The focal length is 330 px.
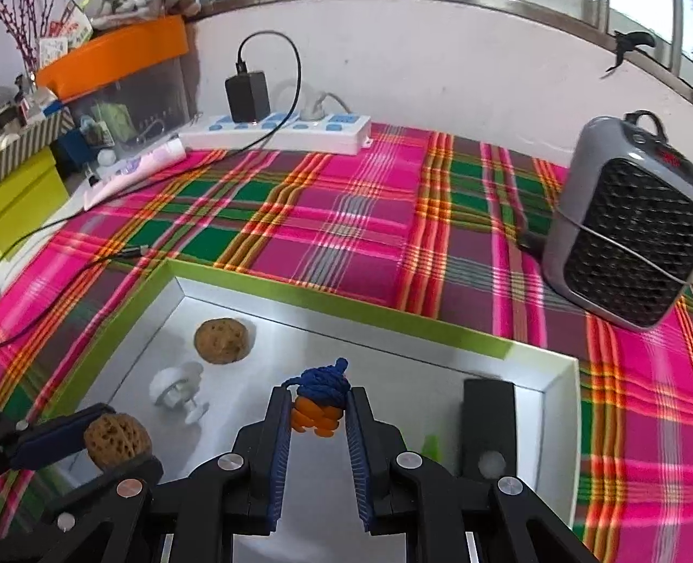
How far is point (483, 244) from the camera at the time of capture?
9.61 inches

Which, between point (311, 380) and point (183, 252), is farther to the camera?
point (183, 252)

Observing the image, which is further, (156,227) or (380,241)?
(156,227)

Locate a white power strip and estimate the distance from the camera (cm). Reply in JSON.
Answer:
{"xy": [317, 138], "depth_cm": 34.7}

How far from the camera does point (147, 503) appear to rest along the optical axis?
0.053 metres

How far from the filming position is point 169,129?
47.8 centimetres

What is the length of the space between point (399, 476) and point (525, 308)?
0.559 ft

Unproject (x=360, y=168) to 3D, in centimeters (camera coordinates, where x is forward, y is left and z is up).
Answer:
(32.9, -1.6, 11.6)

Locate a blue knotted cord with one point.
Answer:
(325, 378)

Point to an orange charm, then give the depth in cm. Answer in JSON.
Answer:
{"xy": [310, 422], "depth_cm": 11.1}

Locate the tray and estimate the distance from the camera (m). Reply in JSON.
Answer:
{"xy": [371, 310], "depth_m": 0.158}

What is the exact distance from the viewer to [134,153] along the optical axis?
42.6cm

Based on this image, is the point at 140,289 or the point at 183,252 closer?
the point at 140,289

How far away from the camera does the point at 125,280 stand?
22.3 centimetres

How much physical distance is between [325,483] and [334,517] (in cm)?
1.7

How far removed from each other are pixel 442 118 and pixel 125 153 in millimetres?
489

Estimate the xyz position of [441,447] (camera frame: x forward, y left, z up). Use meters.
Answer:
(0.139, -0.047, -0.077)

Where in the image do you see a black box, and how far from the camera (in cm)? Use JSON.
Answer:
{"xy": [489, 427], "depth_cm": 12.4}

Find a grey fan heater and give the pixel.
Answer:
(634, 226)

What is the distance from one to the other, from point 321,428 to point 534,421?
0.115 meters

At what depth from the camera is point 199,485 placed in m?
0.061

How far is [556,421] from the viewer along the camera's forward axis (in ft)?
0.424

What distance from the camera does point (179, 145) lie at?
35.3 centimetres
